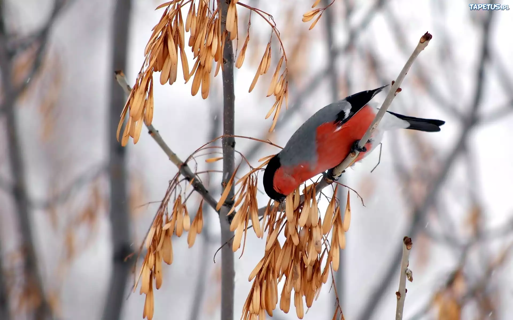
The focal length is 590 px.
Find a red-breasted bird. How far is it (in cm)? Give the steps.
Position in the image: (333, 142)
Opposite edges: (263, 175), (440, 120)
Apparent span = sqrt((440 - 263)^2 + (175 - 120)^2) = 185 px
Real span ≈ 15.5 cm
Distance from the camera = focal length * real span / apparent span = 590 * 15.5 / 185 = 49.4 cm
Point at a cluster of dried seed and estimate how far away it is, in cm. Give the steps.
Position in the image: (295, 251)
Opposite edges: (281, 309), (298, 188)
Apparent span = sqrt((298 - 281)^2 + (309 - 188)^2) = 122 px
Real span ≈ 8.4 cm
Distance from the camera = focal length * real span / apparent span = 590 * 8.4 / 122 = 40.6 cm
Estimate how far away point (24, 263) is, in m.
0.722
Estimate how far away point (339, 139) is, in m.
0.497
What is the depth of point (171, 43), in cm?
37.8
